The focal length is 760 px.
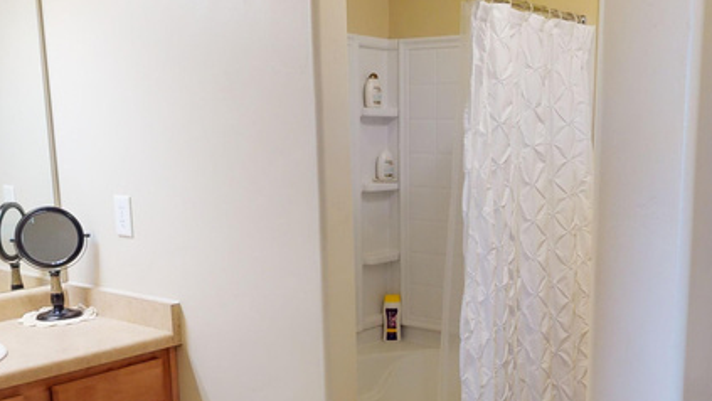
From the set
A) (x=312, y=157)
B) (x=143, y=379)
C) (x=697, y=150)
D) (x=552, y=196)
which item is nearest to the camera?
(x=697, y=150)

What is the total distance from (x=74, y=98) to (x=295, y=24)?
861 millimetres

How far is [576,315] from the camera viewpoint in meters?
2.61

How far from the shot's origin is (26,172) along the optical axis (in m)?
2.38

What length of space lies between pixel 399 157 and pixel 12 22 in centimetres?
159

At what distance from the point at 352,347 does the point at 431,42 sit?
180 centimetres

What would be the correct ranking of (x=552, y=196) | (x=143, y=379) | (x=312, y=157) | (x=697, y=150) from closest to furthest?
(x=697, y=150)
(x=312, y=157)
(x=143, y=379)
(x=552, y=196)

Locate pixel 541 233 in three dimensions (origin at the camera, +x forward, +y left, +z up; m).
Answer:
(2.48, -0.63, -0.11)

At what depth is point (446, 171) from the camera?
3.22 metres

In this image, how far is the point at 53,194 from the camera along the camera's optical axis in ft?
7.85

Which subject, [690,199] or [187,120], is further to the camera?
[187,120]

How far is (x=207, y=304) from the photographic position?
206 cm

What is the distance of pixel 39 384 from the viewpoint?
1.89m

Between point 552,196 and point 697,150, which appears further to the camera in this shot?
point 552,196

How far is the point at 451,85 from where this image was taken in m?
3.17

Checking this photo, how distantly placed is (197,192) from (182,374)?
0.52 m

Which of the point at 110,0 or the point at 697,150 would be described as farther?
the point at 110,0

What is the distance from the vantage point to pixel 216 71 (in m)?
1.95

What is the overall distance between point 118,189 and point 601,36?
149 cm

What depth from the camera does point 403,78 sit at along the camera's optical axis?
3414 mm

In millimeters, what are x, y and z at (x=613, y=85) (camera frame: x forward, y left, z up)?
(1190, -417, 184)

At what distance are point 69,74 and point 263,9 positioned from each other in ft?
2.55

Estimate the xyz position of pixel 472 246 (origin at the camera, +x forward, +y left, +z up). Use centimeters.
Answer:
(232, -37, -15)
